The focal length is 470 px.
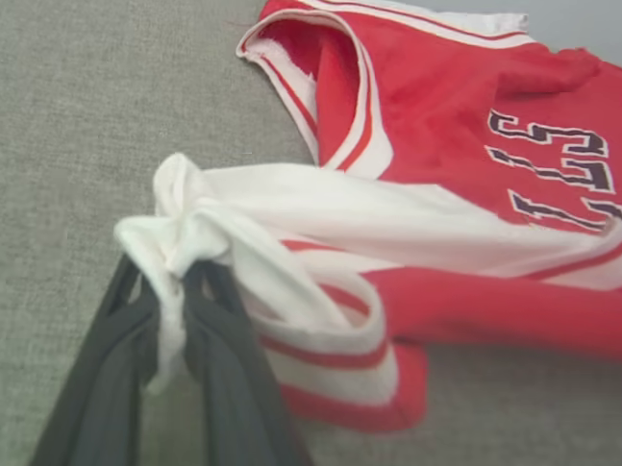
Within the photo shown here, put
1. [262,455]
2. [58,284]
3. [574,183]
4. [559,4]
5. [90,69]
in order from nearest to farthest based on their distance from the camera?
[262,455], [58,284], [90,69], [574,183], [559,4]

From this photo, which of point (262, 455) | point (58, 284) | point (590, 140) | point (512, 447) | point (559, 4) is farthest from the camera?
point (559, 4)

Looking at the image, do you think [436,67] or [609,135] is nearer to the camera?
[436,67]

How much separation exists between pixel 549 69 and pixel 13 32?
310 mm

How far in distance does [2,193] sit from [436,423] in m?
0.155

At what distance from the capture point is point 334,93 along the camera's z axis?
0.224 m

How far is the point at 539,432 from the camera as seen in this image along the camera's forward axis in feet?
0.543

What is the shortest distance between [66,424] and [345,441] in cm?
9.7

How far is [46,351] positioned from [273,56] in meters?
0.184

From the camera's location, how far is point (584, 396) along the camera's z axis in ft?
0.590

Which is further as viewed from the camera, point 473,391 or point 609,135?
point 609,135

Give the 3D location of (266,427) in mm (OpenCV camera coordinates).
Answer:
(-6, 25, 64)

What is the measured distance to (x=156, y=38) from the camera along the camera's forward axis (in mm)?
230

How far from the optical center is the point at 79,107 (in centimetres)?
17.7

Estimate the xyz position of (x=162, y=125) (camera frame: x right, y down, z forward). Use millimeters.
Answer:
(-60, -45, 187)

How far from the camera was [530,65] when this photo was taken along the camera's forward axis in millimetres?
313

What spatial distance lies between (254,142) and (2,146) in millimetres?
101

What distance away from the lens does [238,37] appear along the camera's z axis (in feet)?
0.836

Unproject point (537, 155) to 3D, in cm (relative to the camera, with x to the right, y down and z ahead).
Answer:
(11.0, -3.9, 26.5)

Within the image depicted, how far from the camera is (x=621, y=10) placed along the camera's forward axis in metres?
0.591

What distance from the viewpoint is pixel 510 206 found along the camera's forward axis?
221 mm

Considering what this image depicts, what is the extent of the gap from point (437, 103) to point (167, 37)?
0.464ft

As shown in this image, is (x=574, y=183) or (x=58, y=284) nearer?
(x=58, y=284)
